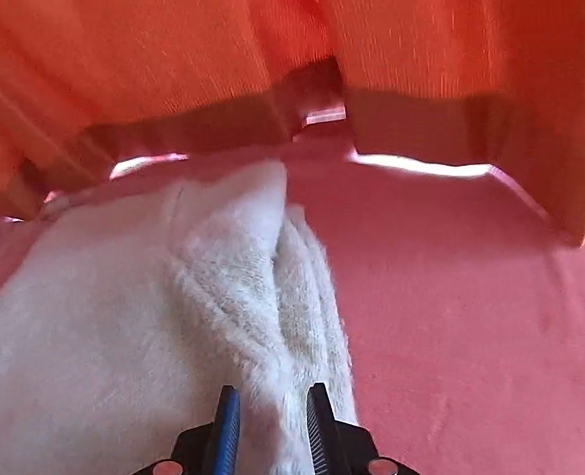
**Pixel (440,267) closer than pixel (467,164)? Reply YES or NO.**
YES

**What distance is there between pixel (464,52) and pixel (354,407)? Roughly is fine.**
26 cm

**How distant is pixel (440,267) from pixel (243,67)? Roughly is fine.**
24 cm

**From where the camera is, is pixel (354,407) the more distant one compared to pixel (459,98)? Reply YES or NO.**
NO

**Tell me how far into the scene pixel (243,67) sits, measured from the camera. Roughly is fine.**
32 cm

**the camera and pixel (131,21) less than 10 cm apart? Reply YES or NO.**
NO

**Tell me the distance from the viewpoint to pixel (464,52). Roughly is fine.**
24 cm

